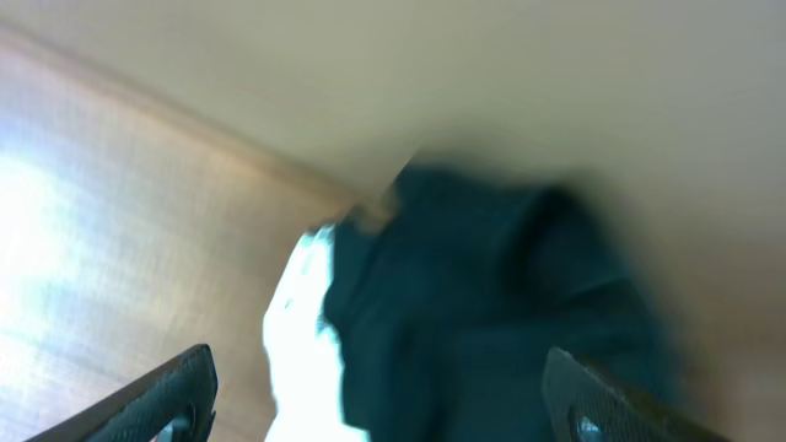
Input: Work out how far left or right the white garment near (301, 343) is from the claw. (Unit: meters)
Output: About 0.061 m left, I think.
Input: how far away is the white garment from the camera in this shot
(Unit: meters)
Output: It's about 0.272 m away.
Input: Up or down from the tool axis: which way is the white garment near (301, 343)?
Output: You'd move down.
